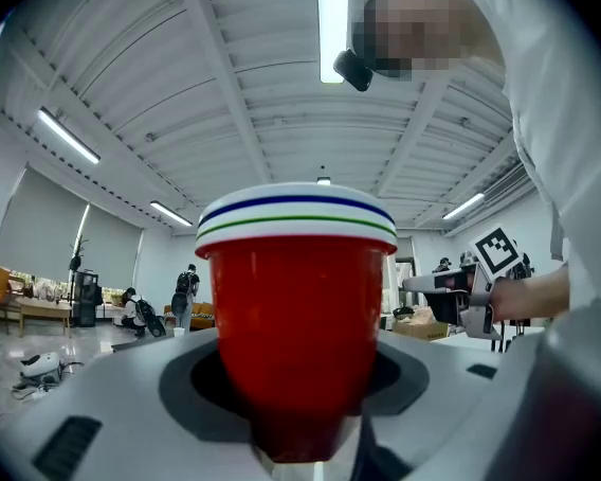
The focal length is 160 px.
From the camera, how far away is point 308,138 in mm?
1826

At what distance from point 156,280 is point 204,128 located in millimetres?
4324

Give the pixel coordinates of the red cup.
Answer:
(296,332)

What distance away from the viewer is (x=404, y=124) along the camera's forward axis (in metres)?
1.51

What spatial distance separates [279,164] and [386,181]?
1700 mm

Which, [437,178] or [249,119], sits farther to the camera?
[437,178]

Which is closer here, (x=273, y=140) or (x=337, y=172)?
(x=273, y=140)

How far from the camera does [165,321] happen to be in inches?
117.33

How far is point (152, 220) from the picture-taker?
3472mm

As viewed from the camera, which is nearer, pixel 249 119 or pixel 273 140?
pixel 249 119

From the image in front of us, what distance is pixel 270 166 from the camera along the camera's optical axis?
90.34 inches

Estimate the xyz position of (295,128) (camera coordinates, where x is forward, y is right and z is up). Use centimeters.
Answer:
(168.5, -5.1, 132.1)

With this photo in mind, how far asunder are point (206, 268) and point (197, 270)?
12.66 inches

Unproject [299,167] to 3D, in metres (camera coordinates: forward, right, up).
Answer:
(2.341, -0.006, 1.111)

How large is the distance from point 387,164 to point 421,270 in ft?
11.37

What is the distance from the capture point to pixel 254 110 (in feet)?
4.69

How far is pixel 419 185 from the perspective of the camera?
263.3cm

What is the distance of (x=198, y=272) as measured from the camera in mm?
3982
